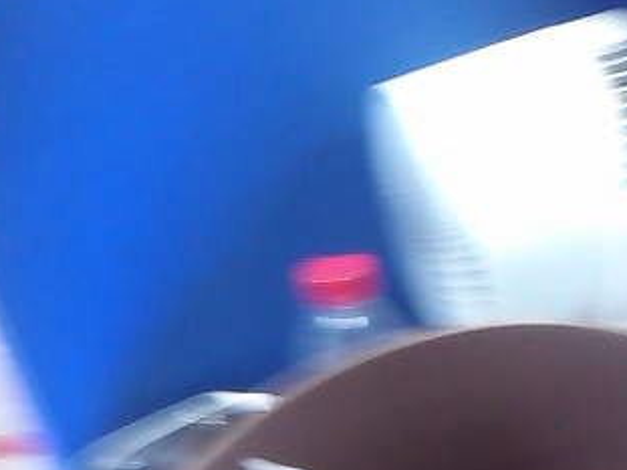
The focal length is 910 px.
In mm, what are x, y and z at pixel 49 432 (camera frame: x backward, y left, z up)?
(-767, 214, -159)

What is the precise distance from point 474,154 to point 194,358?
34.0 cm

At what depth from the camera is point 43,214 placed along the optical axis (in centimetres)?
68.8

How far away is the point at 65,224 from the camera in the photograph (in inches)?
27.37

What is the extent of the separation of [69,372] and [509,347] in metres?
0.498

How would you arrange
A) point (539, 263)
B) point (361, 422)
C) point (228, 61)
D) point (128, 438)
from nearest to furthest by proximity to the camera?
point (361, 422) → point (539, 263) → point (228, 61) → point (128, 438)

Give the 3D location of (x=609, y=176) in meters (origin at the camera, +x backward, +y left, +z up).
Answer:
(-0.530, -0.173, 0.034)

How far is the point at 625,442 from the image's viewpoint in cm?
32.6

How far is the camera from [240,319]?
0.766 m

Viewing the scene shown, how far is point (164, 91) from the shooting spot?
2.195 feet

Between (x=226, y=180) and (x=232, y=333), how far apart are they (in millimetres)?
137

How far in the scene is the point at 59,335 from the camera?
0.733 m

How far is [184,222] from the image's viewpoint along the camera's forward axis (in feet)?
2.353

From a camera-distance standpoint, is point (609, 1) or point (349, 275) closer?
point (349, 275)

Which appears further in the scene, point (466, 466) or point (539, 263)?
point (539, 263)

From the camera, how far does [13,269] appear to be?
70.1 cm

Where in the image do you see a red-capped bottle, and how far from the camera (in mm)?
(339, 303), 548 mm

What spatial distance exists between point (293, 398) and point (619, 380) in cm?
11.3
